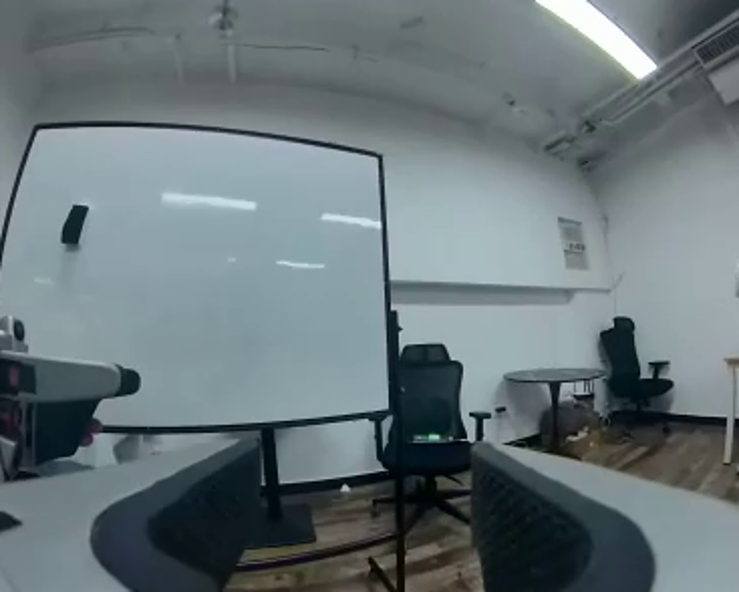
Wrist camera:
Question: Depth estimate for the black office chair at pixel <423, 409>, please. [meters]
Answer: About 1.966 meters

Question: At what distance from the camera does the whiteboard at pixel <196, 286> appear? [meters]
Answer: About 0.770 meters

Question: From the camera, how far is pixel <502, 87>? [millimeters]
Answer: About 2365 millimeters

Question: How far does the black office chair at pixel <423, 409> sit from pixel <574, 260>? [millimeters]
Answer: About 2415 millimeters

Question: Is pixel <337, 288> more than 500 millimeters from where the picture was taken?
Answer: Yes

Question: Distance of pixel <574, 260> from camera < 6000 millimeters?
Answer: Yes

